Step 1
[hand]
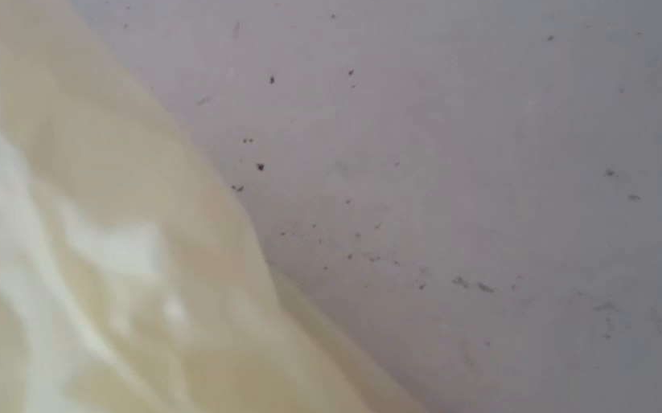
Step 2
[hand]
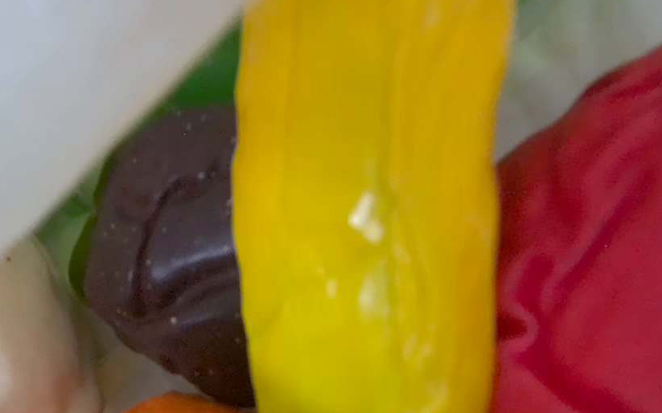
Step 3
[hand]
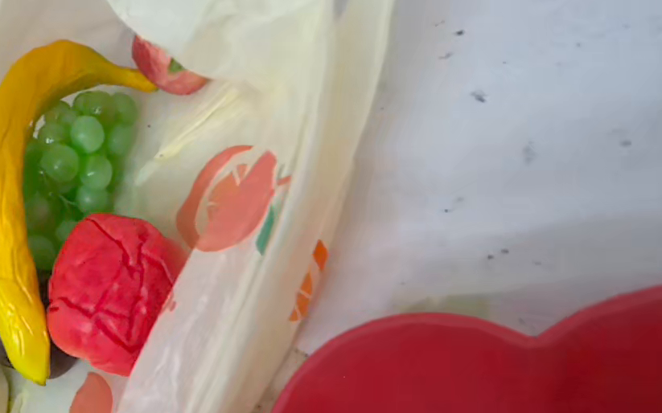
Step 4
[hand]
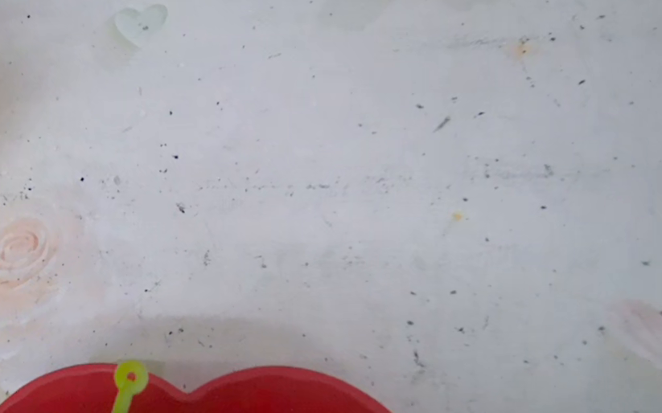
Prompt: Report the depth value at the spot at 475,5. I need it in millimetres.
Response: 352 mm

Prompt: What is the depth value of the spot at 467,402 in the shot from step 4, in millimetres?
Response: 234 mm

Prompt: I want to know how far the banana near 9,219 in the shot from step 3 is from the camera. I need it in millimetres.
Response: 228 mm

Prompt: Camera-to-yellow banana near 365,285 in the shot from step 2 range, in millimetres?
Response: 62 mm

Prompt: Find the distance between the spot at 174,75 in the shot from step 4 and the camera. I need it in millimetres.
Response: 312 mm

